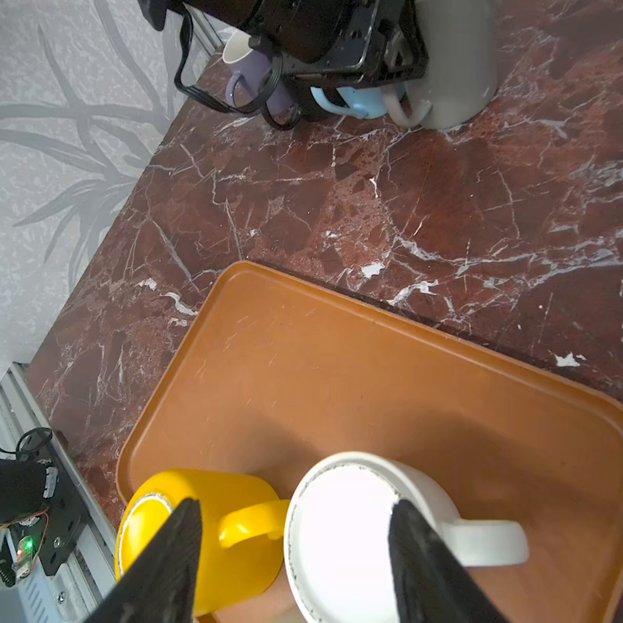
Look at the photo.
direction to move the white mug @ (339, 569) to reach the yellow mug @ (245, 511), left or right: left
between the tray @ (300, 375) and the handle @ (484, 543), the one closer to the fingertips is the handle.
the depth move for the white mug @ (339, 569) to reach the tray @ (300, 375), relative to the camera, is farther
